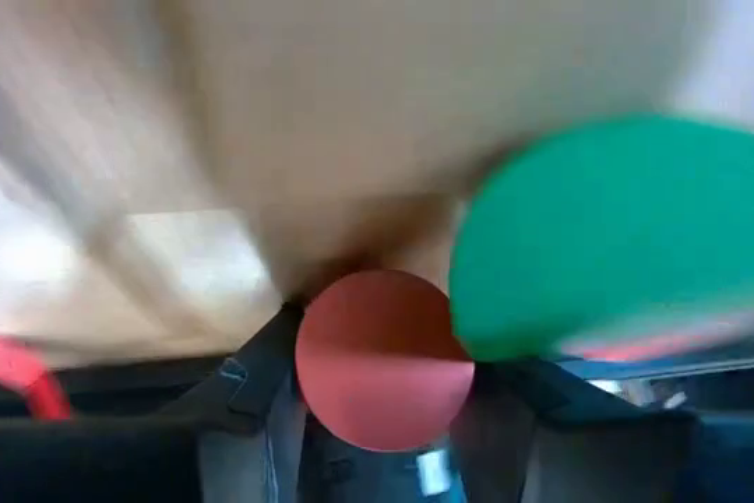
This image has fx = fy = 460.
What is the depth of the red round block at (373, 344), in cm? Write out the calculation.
Physical size ≈ 3.2 cm
Edge pixels: (346, 277), (417, 449)
Apparent size = sqrt((417 - 346)^2 + (449 - 277)^2) = 186 px
Depth = focal length * physical size / apparent size = 460 * 3.2 / 186 = 7.9 cm
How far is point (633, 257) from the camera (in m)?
0.061
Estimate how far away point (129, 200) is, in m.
0.067
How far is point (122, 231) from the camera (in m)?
0.074
